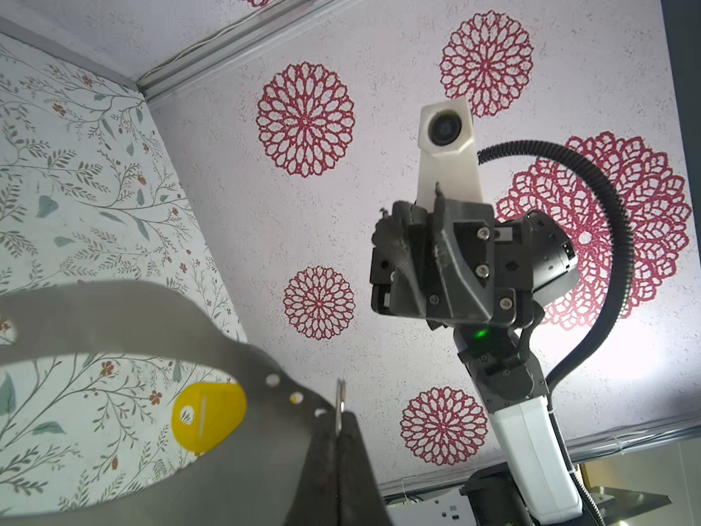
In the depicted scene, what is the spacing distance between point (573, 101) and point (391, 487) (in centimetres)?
74.9

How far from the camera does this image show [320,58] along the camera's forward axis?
23.13 inches

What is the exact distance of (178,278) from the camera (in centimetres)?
48.6

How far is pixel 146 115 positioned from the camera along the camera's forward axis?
541 mm

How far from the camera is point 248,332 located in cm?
71.6

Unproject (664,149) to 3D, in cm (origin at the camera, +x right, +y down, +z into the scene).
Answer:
(60.3, -20.5, 59.9)

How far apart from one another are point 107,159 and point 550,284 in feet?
1.889

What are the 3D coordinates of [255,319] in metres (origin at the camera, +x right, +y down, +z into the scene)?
(-0.236, 0.128, 0.709)

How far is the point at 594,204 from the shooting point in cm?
62.8

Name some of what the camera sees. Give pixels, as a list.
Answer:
- keyring [122, 314]
- yellow tag [209, 416]

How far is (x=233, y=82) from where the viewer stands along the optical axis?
600mm

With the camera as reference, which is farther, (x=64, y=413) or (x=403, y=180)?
(x=403, y=180)

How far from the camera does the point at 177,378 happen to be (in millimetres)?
423

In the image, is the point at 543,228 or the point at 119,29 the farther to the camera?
the point at 119,29

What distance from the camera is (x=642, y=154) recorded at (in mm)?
602

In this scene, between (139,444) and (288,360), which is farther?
(288,360)

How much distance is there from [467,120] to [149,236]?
1.552 feet

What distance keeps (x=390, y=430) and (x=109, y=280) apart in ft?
2.227
